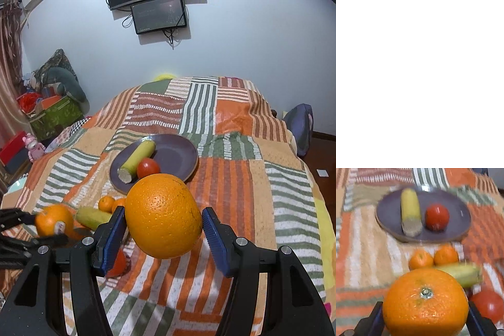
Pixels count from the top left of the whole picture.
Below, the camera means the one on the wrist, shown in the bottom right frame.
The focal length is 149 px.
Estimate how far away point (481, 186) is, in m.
0.456
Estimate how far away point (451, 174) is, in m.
0.421
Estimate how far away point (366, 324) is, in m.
0.081
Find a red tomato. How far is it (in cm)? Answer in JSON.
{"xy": [436, 216], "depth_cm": 24.6}
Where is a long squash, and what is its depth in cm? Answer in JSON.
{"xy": [462, 273], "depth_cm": 17.8}
